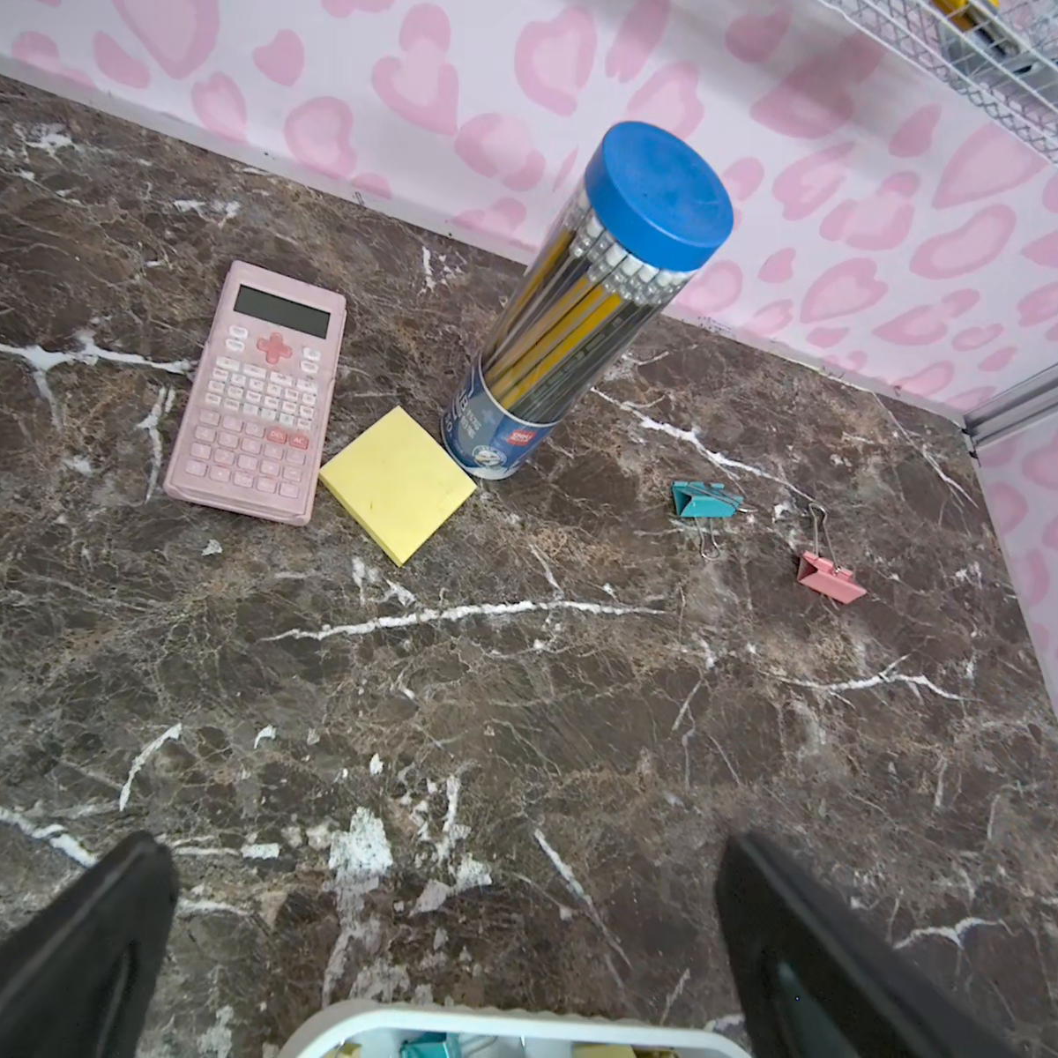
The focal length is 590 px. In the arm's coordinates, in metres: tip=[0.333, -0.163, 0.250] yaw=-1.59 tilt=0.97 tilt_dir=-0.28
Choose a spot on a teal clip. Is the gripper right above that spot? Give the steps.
Teal clip: pixel (704, 500)
Spot straight below the gripper: (275, 847)
Gap right in the image ≈ 0.294 m
Gap up in the image ≈ 0.222 m
Image right, in the arm's axes = (cos(yaw), sin(yaw)) = (cos(-1.59), sin(-1.59)) = (-0.019, -1.000)
Image up, in the arm's axes = (-sin(yaw), cos(yaw)) = (1.000, -0.019)
Move = gap right * image right + gap up * image up = 0.294 * (-0.019, -1.000) + 0.222 * (1.000, -0.019) = (0.216, -0.298) m
Goal = tip + move = (0.333, -0.163) + (0.216, -0.298) = (0.549, -0.461) m
Length of the move = sqrt(0.216^2 + (-0.298)^2) = 0.368 m
Lined up (within 0.02 m)? 0.368 >= 0.02, so no
